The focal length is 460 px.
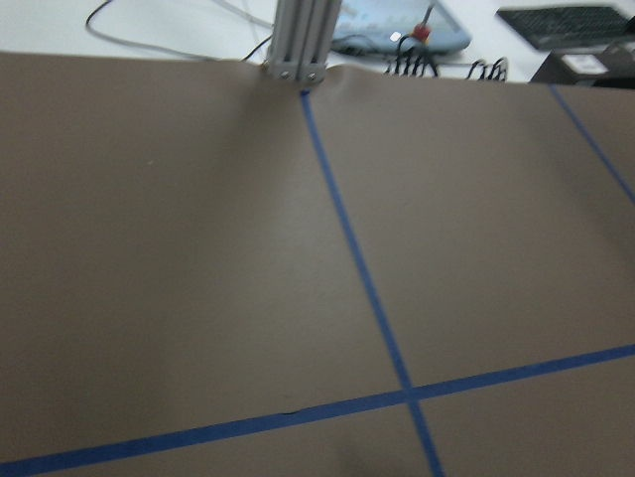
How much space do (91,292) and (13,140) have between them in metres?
0.146

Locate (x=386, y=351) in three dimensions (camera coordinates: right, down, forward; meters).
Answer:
(0.054, 0.087, 0.364)

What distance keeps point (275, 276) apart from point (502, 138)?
29.0 cm

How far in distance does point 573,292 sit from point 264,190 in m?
0.299

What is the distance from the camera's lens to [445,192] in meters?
0.440

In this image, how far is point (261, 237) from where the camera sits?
38.0 centimetres

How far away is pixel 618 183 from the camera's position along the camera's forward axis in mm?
496

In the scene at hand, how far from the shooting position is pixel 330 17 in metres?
0.447

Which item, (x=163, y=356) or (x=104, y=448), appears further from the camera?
(x=163, y=356)

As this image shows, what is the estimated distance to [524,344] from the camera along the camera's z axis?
393 millimetres

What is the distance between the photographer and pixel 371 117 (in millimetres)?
456

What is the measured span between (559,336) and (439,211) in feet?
0.495

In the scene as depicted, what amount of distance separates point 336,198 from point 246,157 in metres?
0.088

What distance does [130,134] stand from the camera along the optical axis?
39.2 centimetres

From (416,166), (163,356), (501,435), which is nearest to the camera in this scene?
(163,356)

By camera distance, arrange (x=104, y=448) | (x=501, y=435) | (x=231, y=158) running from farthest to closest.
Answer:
(x=231, y=158) → (x=501, y=435) → (x=104, y=448)

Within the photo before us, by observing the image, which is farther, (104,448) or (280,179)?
(280,179)

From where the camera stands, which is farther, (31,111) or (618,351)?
(618,351)

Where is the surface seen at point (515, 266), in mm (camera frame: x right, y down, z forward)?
(182, 24, 423)

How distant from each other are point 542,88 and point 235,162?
0.370 metres

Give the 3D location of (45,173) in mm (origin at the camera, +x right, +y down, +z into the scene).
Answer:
(-214, -53, 362)

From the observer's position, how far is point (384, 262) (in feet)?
1.296

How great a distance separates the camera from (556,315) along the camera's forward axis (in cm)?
41.2
